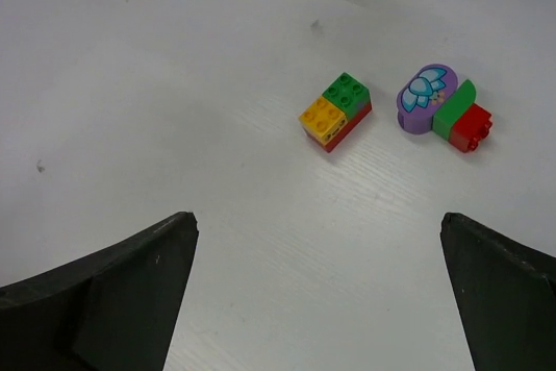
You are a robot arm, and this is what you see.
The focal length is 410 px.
Operator: A person faces the camera. To push the yellow brick at (323,119) toward the red lego at (473,124), which way should they slide it, their left or right?
Options: left | right
Robot: left
Operator: After a horizontal flip of the picture, which one should I tell a viewer is the leftmost, the yellow brick at (323,119) or the red lego at (473,124)?
Options: the red lego | the yellow brick
Robot: the red lego
